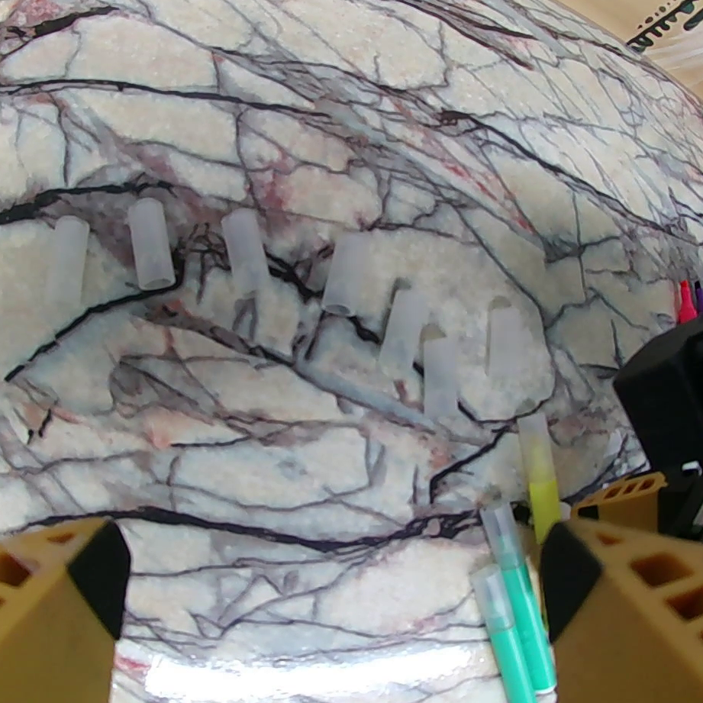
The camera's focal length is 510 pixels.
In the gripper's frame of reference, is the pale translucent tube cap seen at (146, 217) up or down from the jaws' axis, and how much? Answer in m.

0.020 m up

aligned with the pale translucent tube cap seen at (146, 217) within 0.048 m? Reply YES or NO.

NO

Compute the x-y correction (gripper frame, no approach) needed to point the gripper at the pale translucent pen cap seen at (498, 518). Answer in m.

0.087 m right / 0.109 m down

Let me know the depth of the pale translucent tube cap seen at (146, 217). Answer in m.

about 0.210 m

